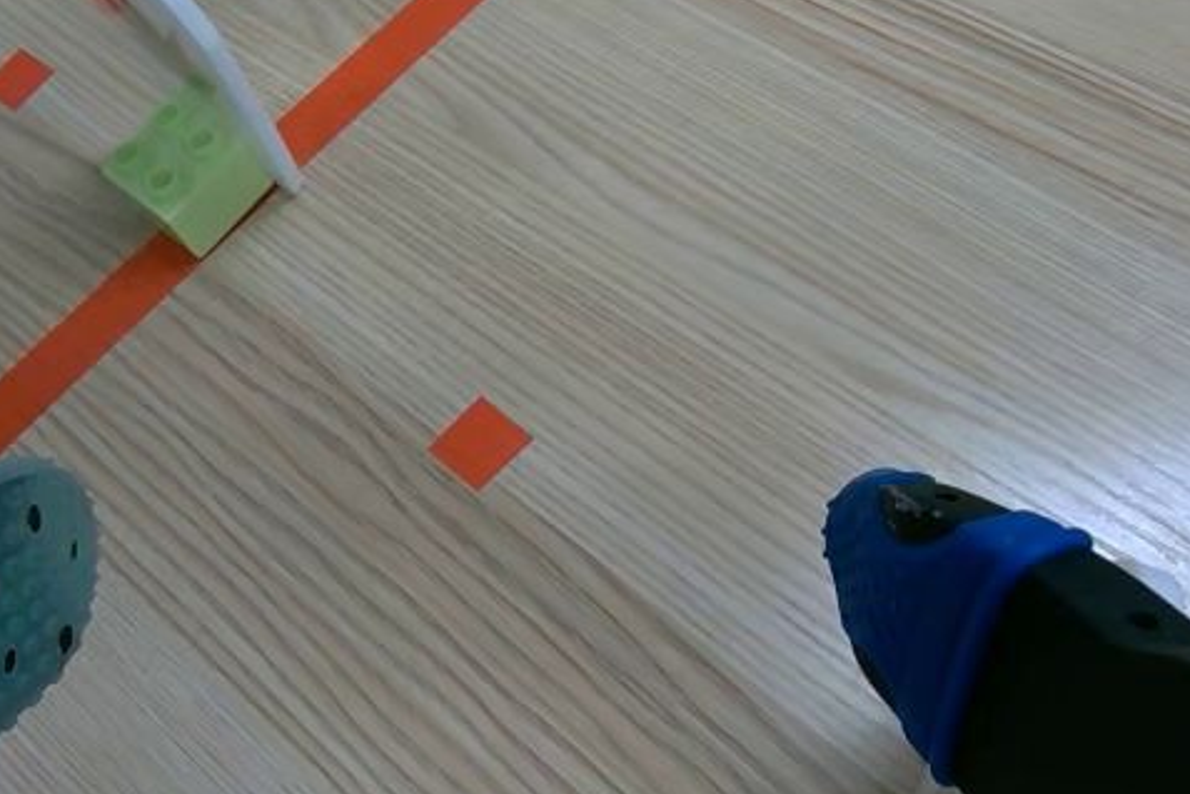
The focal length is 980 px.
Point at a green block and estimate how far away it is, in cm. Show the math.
Position in the image: (190, 166)
Endpoints: (150, 124), (241, 215)
Span in the image = sqrt((241 - 150)^2 + (215 - 124)^2) = 129 px
Real span ≈ 3.5 cm
Distance from the camera = focal length * real span / span in the image = 980 * 3.5 / 129 = 26.6 cm
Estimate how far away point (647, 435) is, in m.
0.248
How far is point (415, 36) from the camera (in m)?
0.310
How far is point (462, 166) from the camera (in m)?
0.288
